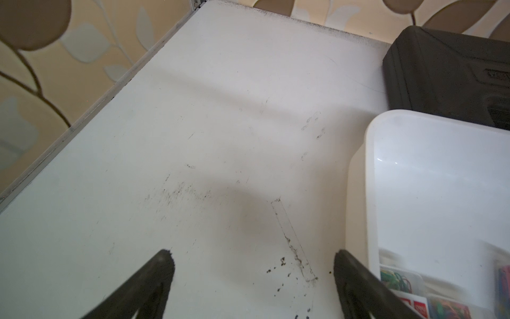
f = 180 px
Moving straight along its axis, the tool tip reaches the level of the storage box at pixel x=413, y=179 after 129 millimeters.
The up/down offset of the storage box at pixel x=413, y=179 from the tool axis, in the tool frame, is 37 millimeters down.
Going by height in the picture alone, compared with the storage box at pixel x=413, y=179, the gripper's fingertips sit lower.
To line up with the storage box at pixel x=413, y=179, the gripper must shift right.
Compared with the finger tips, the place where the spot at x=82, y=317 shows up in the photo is lower.
